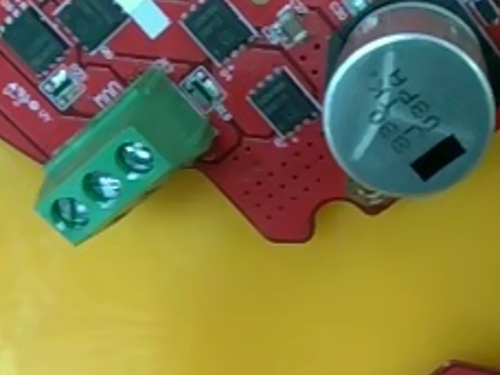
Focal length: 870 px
Measured along its longest side, the green block @ 139,141 is about 2.0 cm.
The z-distance from the camera to the green block @ 139,141 is 8.5 cm.
